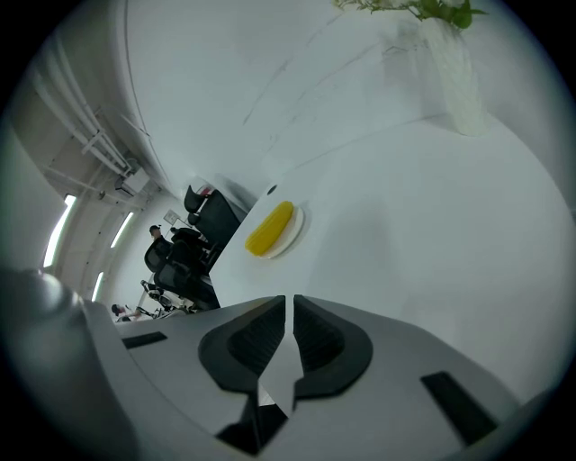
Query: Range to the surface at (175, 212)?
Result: The surface at (175, 212) sits about 163.2 inches away.
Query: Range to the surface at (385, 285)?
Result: The surface at (385, 285) sits about 4.9 inches away.
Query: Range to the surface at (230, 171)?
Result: The surface at (230, 171) sits about 38.0 inches away.
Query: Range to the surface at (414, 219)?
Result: The surface at (414, 219) sits about 5.5 inches away.
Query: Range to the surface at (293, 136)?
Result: The surface at (293, 136) sits about 19.4 inches away.
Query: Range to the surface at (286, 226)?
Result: The surface at (286, 226) sits about 13.3 inches away.
